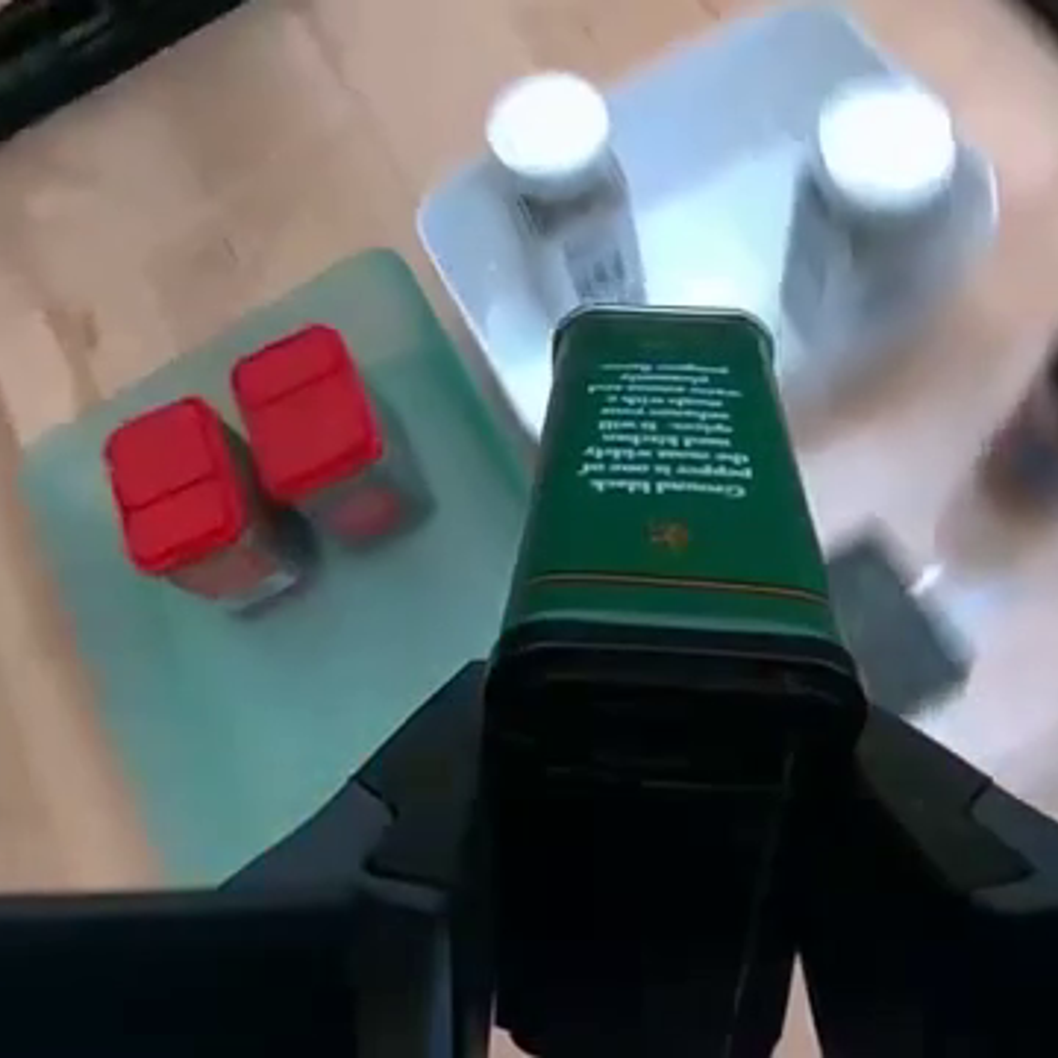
Taking the white-lidded jar seen at 551,119 as the fixed target, in which direction, right or left, must the lid seen at 301,395 travel within the frame?
A: left B: right
B

The lid seen at 301,395 is the destination. Which way should the white tray seen at 712,113 be pushed: left or right?
A: right B: left
B

Looking at the gripper camera image, is the lid seen at 301,395 narrower than 3 centimetres?
A: No B: Yes
A

To drag the white tray seen at 712,113 across to the lid seen at 301,395, does it go up or down in the image?
A: down B: up
A

In the image, should the white-lidded jar seen at 551,119 move up or down to reach the lid seen at 301,395?
A: up B: down
B

